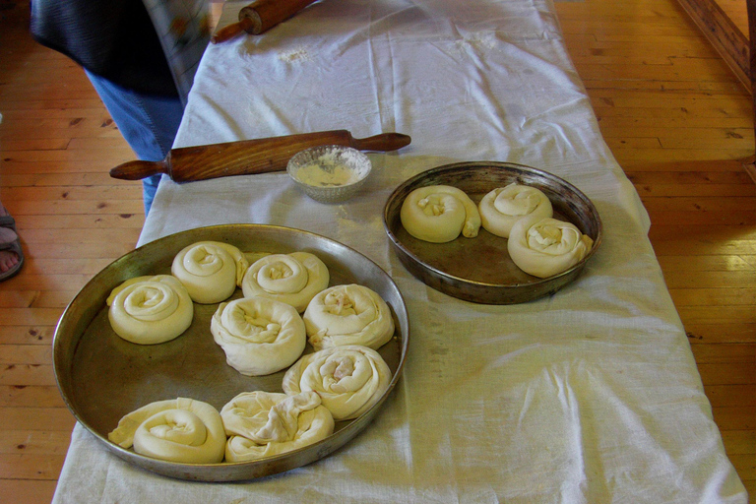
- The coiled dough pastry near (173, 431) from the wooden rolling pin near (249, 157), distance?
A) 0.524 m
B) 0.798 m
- A
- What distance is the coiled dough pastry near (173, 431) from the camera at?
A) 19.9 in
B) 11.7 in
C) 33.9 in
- C
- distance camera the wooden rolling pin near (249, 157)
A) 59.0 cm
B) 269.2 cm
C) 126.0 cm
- C
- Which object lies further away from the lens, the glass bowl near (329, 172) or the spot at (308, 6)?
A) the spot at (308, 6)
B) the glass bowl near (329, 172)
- A
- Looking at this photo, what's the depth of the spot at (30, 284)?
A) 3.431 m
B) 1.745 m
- B
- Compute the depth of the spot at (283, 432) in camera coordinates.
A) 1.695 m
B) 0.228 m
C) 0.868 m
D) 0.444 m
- C
